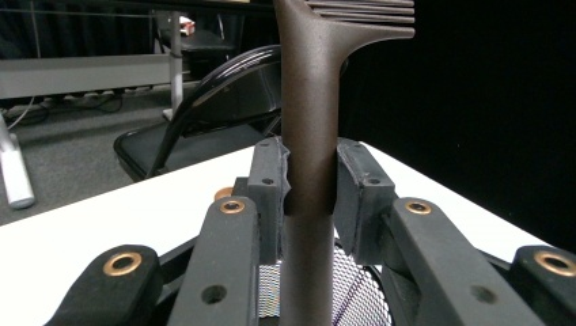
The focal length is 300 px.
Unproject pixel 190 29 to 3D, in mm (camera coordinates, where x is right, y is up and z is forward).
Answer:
(-613, 845, 1848)

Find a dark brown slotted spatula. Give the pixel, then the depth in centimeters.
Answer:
(309, 128), 9.6 centimeters

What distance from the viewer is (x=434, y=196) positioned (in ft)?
1.33

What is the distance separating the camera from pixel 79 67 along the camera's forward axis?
129.8 cm

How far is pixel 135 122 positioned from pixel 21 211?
0.75 metres

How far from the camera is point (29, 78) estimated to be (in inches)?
47.07

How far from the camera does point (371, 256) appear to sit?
0.276 ft

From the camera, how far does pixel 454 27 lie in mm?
858

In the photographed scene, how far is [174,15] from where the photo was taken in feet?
4.54

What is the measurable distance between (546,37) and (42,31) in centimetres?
193.8

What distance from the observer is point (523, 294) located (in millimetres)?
61

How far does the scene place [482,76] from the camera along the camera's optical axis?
0.83 metres

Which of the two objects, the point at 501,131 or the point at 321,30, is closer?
the point at 321,30

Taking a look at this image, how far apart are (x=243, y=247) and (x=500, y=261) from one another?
61 millimetres

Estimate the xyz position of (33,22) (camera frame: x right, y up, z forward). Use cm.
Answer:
(-115.3, 63.8, 132.6)

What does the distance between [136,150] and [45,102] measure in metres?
1.34

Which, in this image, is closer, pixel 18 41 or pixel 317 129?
pixel 317 129

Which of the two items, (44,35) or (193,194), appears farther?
(44,35)
